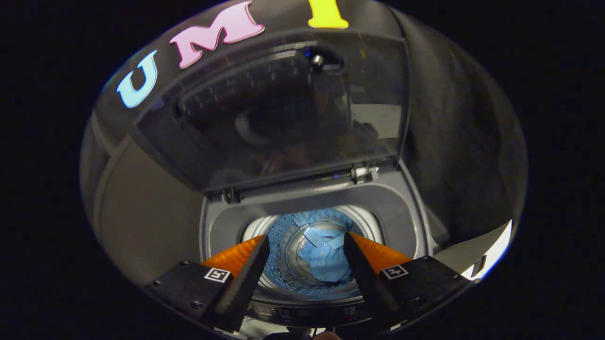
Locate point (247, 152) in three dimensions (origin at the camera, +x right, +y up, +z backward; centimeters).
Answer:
(-7.8, 3.7, -19.5)

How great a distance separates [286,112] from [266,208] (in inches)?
7.58

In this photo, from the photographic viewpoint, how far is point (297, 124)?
0.169 metres

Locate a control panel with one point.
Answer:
[307,311]

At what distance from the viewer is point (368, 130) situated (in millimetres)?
183

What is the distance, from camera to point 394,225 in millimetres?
218

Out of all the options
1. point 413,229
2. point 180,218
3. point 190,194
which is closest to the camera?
point 413,229

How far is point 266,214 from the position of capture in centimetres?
29.2

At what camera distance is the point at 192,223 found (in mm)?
243

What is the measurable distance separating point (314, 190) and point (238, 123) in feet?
0.525

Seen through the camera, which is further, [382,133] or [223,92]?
[382,133]

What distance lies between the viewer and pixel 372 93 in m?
0.139

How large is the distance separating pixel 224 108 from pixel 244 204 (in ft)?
0.617

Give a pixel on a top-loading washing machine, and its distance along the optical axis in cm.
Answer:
[307, 200], 25.9 cm

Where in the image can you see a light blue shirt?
(325, 255)

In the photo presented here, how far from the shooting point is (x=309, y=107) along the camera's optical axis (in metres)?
0.152

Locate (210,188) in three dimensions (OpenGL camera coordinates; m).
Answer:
(-0.176, -0.024, -0.246)

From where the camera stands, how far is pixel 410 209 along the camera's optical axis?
18.8cm

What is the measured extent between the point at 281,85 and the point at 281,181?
0.168 metres

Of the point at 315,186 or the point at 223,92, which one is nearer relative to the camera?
the point at 223,92
